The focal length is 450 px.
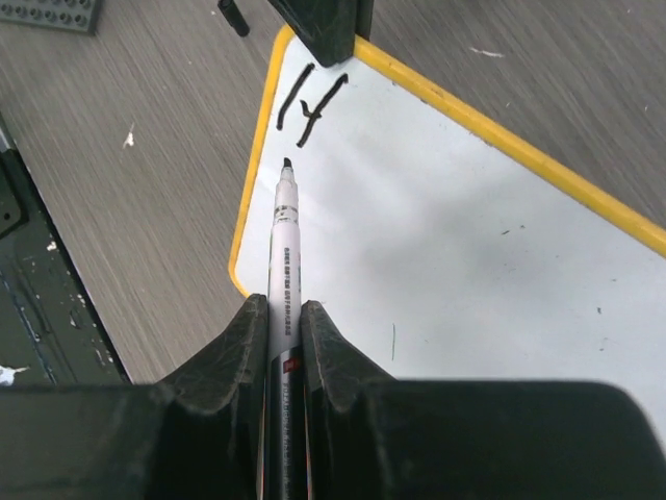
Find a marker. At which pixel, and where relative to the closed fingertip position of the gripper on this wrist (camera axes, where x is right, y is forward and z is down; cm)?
[285, 240], offset (0.1, -0.5, -2.3)

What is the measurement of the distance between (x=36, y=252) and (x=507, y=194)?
389 mm

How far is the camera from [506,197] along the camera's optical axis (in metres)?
0.175

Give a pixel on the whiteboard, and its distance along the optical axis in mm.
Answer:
[462, 251], 202 mm

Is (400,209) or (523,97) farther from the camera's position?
(523,97)

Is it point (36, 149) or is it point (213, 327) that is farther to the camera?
point (36, 149)

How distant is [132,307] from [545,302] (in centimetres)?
31.1

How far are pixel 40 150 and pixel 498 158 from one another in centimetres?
39.6

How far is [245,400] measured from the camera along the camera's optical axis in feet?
0.241

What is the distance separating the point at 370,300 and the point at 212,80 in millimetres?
237

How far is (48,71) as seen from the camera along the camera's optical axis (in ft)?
1.278

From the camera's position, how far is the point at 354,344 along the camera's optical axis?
0.957 feet

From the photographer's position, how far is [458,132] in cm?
17.0

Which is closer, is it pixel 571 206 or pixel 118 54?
pixel 571 206

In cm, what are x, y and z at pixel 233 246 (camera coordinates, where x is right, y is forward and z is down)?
(-7.0, 31.2, -0.3)

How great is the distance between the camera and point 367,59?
0.170 m

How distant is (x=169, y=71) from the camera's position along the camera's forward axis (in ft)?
1.229

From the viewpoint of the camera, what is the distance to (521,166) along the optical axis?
164mm

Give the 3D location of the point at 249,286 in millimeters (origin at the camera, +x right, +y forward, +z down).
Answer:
(-64, 336, 28)
